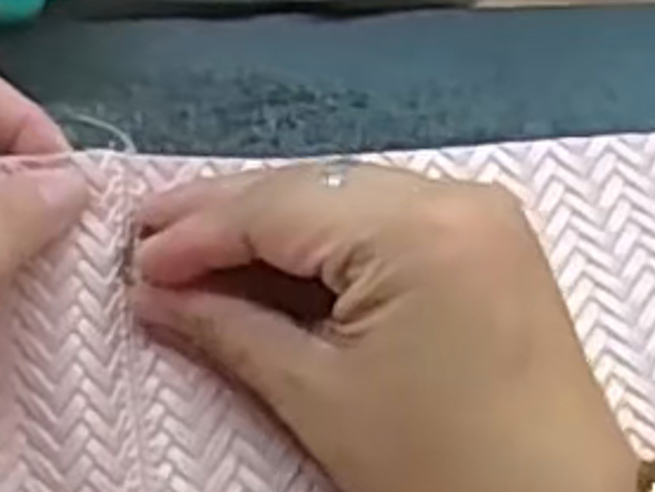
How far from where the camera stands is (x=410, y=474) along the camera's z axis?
0.312 metres

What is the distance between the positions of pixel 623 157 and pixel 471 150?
0.043 m

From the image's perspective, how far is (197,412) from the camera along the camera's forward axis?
0.355 meters

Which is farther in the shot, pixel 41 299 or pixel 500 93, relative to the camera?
pixel 500 93

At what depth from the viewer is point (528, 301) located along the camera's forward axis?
313mm

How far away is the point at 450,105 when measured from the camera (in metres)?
0.407

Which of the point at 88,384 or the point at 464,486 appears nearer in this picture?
the point at 464,486

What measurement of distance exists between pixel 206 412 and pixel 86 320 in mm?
39

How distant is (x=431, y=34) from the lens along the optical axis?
42.1 centimetres

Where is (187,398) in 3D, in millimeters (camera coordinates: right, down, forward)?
(-36, 39, 356)

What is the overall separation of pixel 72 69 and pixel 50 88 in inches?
0.43

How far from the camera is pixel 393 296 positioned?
304 mm

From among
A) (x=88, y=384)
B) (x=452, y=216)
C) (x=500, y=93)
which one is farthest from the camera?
(x=500, y=93)

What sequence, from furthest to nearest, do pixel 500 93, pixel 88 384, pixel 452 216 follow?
pixel 500 93
pixel 88 384
pixel 452 216

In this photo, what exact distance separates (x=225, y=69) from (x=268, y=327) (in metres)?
0.106

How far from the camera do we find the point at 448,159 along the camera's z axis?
394mm

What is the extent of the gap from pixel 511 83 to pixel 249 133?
79 millimetres

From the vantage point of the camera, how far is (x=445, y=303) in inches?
11.81

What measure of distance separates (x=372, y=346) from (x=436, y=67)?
13.1 centimetres

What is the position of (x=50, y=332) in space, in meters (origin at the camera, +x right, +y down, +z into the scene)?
(-0.070, 0.022, 0.347)

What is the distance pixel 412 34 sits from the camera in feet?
1.379

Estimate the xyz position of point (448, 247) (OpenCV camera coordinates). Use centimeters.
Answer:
(2.5, 0.0, 30.0)

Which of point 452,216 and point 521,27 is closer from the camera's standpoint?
point 452,216
